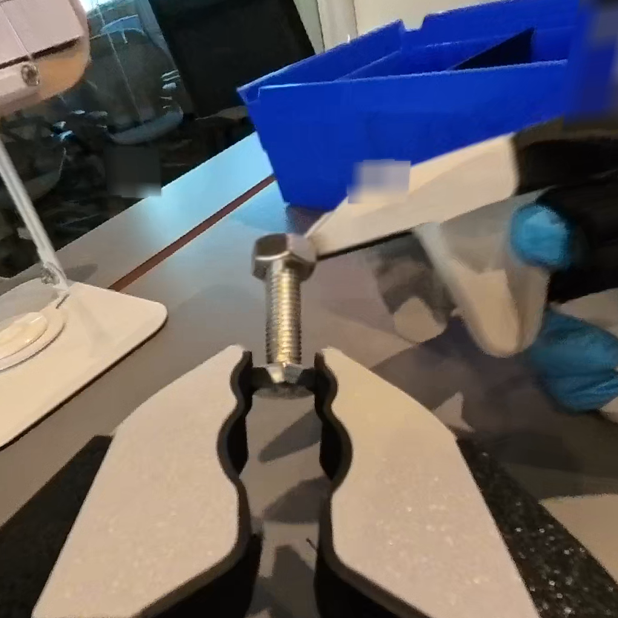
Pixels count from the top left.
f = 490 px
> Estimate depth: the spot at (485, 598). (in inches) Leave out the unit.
2.4
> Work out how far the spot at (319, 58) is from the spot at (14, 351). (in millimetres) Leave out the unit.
366
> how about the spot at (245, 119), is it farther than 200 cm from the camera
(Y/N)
N.
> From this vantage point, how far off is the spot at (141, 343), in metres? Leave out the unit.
0.335
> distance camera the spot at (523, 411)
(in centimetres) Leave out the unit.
21.3
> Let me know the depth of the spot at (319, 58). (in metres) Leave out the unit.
0.488
